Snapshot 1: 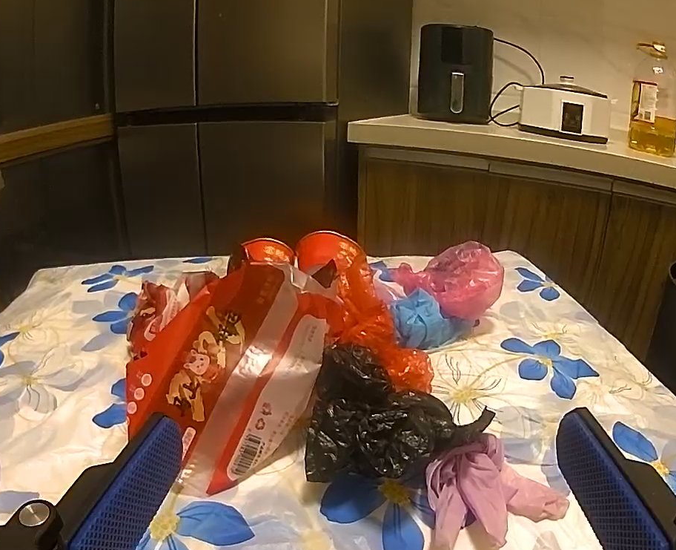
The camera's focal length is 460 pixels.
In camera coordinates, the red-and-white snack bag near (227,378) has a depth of 0.275 m.
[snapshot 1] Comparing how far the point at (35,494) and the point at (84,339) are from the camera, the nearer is the point at (35,494).
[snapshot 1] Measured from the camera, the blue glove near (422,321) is 0.403 m away.
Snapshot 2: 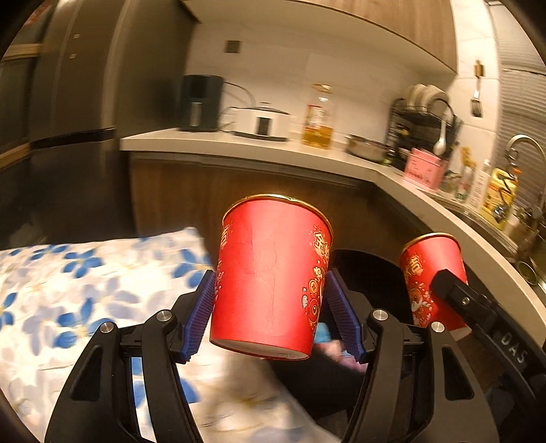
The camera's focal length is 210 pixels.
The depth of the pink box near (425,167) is 0.606 m.
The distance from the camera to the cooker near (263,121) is 0.834 m.
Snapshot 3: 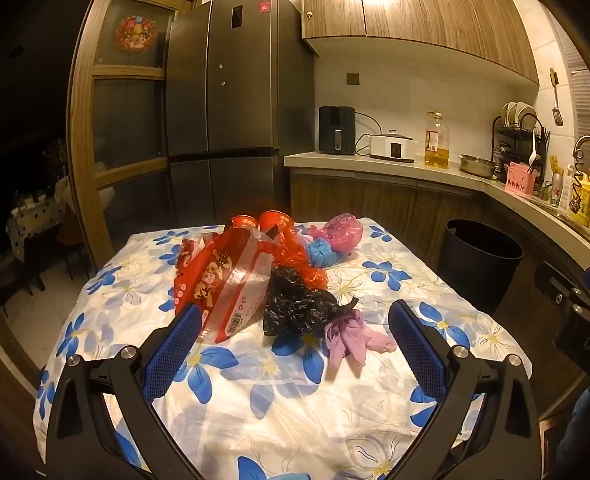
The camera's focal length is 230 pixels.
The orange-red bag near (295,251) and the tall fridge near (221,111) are 0.908 m apart.
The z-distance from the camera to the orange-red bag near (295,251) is 0.361 m.
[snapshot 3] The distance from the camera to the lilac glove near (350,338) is 0.255 m.
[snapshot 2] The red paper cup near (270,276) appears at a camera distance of 0.093 m.
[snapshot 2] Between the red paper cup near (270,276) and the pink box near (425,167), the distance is 0.798 m.
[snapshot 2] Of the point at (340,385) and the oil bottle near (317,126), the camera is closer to the point at (340,385).
